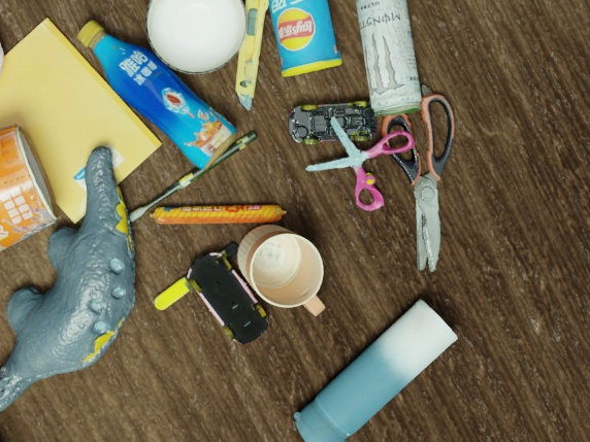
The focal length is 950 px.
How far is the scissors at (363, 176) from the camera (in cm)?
112.2
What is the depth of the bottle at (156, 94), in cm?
110.7
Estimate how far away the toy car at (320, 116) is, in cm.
113.1
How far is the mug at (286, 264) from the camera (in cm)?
109.9
